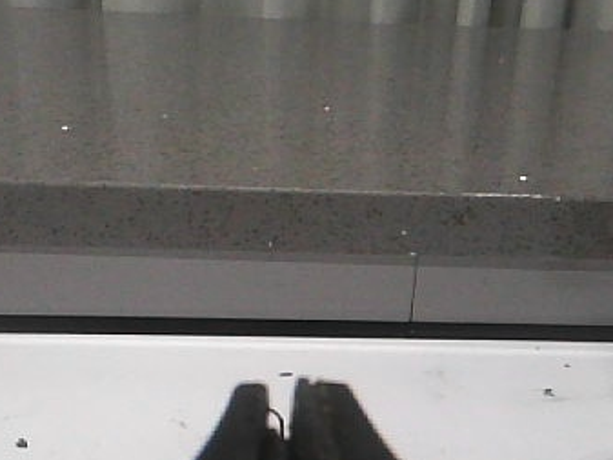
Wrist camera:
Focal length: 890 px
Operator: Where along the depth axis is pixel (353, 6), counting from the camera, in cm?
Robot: ~112.5 cm
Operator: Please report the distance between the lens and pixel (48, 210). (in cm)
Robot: ~50.5 cm
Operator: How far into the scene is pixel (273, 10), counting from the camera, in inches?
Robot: ~43.1 in
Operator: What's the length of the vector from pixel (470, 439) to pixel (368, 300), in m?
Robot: ~0.122 m
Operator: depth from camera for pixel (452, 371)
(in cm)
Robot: ~51.2 cm
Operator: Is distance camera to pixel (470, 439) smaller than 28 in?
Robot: Yes
